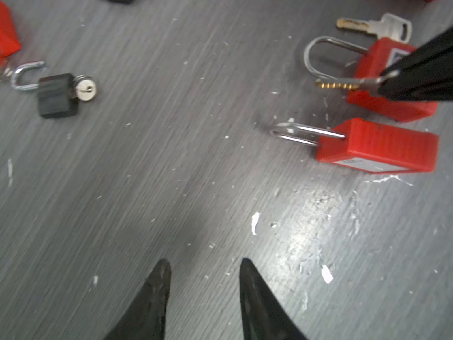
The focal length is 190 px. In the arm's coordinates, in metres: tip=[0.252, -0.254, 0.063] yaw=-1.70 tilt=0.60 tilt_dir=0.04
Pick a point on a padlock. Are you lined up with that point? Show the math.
Padlock: at (364, 145)
Going straight down, the gripper lands at: (209, 241)
Error right in the picture ≈ 0.092 m
Error up in the picture ≈ 0.060 m
Picture right, in the arm's axes = (cos(yaw), sin(yaw)) = (cos(-1.70), sin(-1.70)) = (-0.129, -0.992)
Picture up, in the arm's axes = (-sin(yaw), cos(yaw)) = (0.992, -0.129)
Move = error right × picture right + error up × picture up = 0.092 × (-0.129, -0.992) + 0.060 × (0.992, -0.129) = (0.048, -0.099) m
Goal = tip + move = (0.252, -0.254) + (0.048, -0.099) = (0.300, -0.353) m
Distance to move = √(0.048² + (-0.099)²) = 0.110 m
Lined up (within 0.02 m)? 0.110 ≥ 0.02, so no
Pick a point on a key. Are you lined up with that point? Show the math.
Key: at (393, 27)
Going straight down, the gripper lands at: (209, 241)
Error right in the picture ≈ 0.144 m
Error up in the picture ≈ 0.152 m
Picture right, in the arm's axes = (cos(yaw), sin(yaw)) = (cos(-1.70), sin(-1.70)) = (-0.129, -0.992)
Picture up, in the arm's axes = (-sin(yaw), cos(yaw)) = (0.992, -0.129)
Move = error right × picture right + error up × picture up = 0.144 × (-0.129, -0.992) + 0.152 × (0.992, -0.129) = (0.132, -0.162) m
Goal = tip + move = (0.252, -0.254) + (0.132, -0.162) = (0.384, -0.416) m
Distance to move = √(0.132² + (-0.162)²) = 0.209 m
Lined up (within 0.02 m)? 0.209 ≥ 0.02, so no
